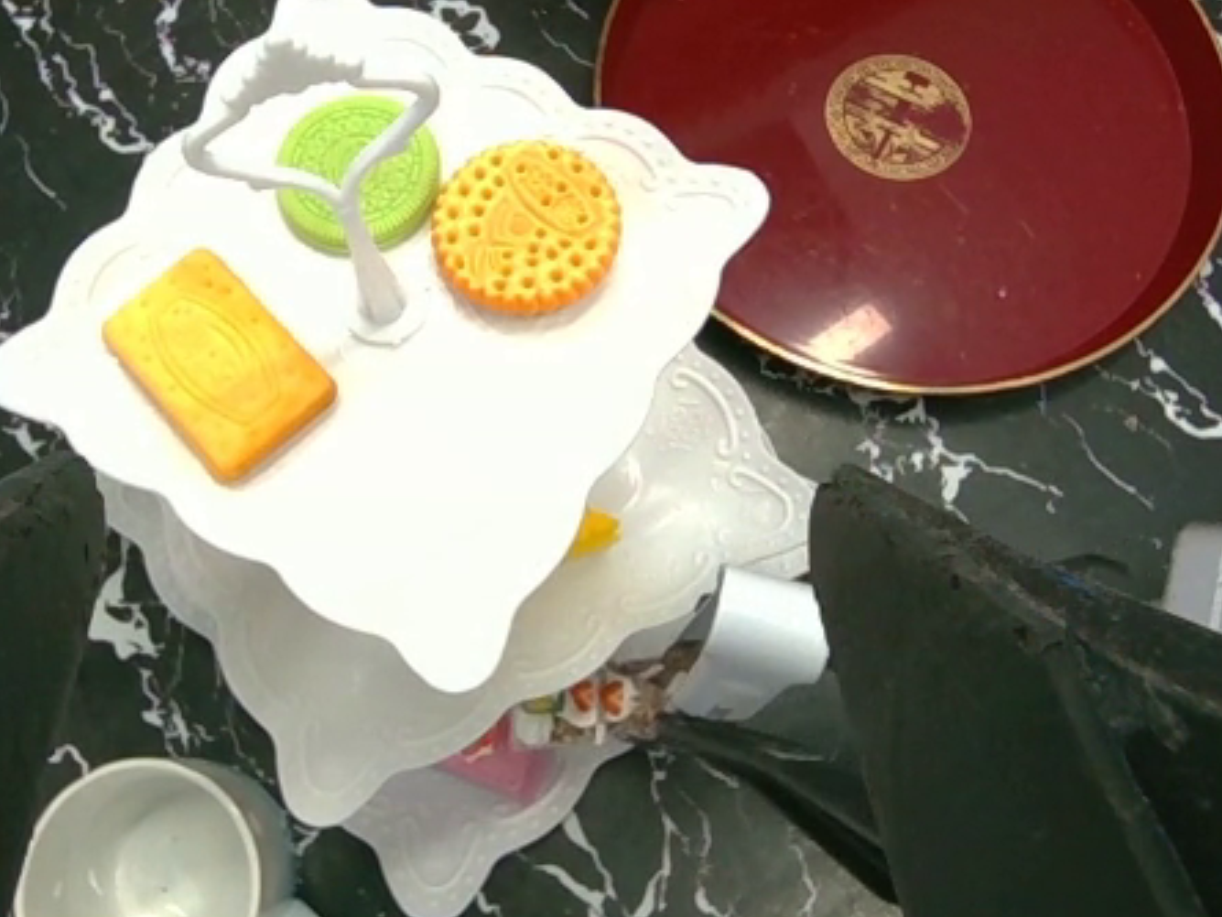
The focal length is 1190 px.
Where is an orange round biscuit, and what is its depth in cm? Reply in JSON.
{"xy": [528, 210], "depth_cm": 29.9}
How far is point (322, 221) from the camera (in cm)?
30.7
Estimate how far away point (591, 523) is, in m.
0.387
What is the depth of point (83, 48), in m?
0.641
